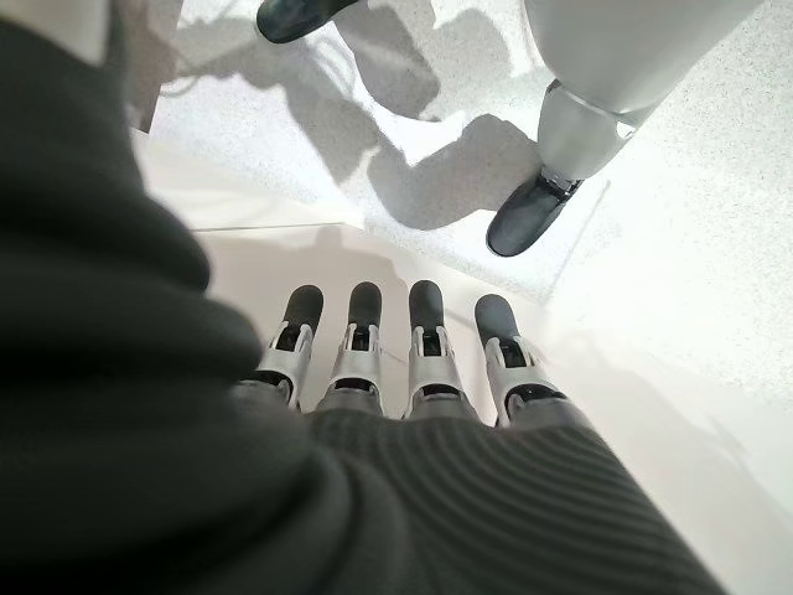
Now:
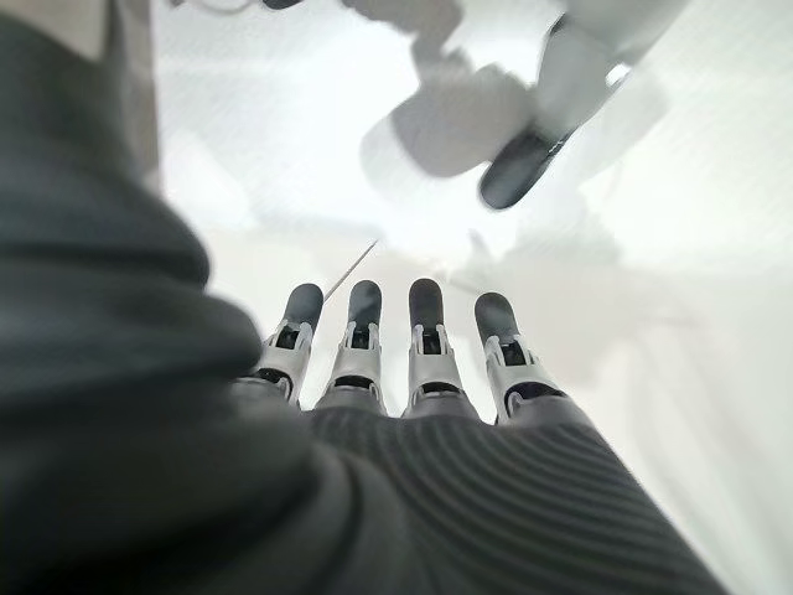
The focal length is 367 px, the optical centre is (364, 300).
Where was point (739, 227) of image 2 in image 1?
[707, 336]
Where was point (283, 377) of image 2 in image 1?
on the gripper
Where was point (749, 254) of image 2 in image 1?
[710, 367]
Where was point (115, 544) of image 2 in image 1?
on the gripper
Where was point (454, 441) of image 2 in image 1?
on the gripper
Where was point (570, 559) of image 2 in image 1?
on the gripper
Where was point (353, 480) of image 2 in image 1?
on the gripper
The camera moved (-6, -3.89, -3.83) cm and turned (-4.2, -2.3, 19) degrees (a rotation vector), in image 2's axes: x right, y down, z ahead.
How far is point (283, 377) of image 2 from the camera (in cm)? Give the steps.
Match in image 1: it moves with the camera, so can't triangulate
Depth ≈ 9.6 cm
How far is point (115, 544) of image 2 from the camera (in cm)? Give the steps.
Match in image 1: it moves with the camera, so can't triangulate
Depth ≈ 4.1 cm
